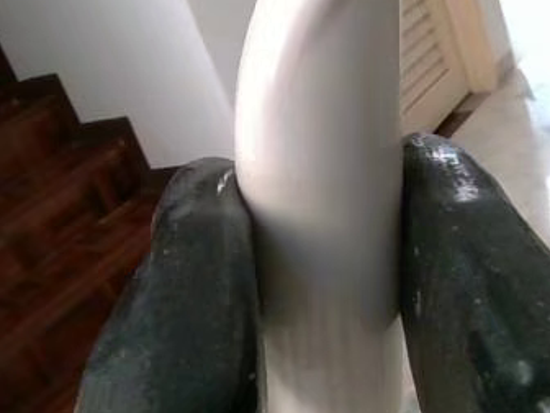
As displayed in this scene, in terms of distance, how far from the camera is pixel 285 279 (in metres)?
0.085

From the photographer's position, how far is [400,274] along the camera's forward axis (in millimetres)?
87

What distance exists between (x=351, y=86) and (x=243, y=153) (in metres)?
0.016

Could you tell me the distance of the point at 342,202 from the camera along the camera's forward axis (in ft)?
0.257

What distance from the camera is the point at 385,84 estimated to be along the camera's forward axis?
0.246ft

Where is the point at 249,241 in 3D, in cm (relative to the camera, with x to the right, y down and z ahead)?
(-0.3, 0.4, 7.6)

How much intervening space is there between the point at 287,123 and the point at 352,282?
0.077 ft

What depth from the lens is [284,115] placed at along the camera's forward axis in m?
0.074

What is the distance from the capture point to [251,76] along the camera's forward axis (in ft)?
0.244

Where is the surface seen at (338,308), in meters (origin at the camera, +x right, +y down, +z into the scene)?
(0.008, 0.013, 0.087)

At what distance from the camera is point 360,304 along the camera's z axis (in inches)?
3.42

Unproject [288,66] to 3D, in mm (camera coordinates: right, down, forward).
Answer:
(1, -15, 70)

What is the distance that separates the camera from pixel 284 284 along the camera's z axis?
0.282 feet

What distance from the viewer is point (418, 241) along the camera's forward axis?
0.078m
